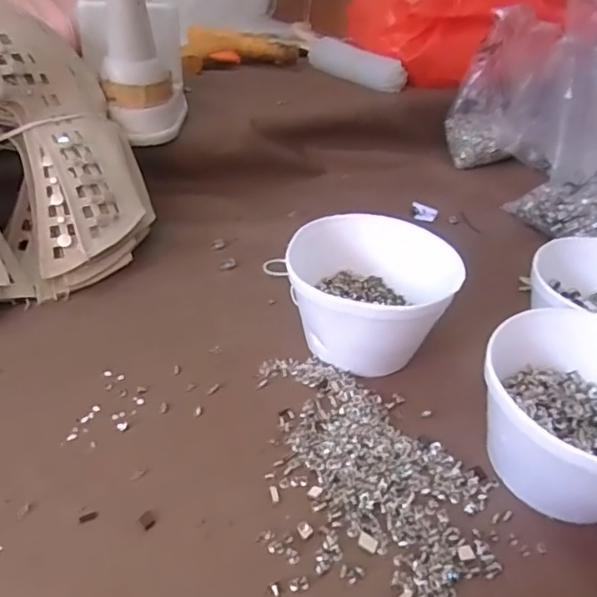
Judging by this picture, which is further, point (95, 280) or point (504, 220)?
point (504, 220)

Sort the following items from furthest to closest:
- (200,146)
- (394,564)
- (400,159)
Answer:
(400,159) → (200,146) → (394,564)

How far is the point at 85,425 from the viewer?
374 mm

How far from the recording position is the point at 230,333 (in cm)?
45.5

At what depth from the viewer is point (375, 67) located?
0.770 m

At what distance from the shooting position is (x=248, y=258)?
54.2 cm

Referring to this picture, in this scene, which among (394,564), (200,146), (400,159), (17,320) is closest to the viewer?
(394,564)

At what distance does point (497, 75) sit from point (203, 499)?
0.662 meters

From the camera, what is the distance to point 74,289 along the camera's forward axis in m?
0.481

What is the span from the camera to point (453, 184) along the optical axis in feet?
2.329

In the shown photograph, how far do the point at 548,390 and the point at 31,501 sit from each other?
0.330m

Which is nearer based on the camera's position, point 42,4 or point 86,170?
point 86,170

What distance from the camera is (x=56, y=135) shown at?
489 millimetres

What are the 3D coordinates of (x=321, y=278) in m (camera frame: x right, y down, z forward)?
(0.019, -0.017, 0.470)

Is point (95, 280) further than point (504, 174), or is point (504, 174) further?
point (504, 174)

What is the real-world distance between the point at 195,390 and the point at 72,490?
10.3cm

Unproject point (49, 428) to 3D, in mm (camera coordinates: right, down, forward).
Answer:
(-163, 85, 372)

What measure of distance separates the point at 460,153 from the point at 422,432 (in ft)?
1.594

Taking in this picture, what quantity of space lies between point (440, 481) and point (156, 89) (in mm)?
434

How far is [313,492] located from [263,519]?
0.111 feet

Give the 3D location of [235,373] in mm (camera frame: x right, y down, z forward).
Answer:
(-47, 56, 421)

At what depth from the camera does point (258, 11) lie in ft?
3.283

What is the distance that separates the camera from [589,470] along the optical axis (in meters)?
0.291
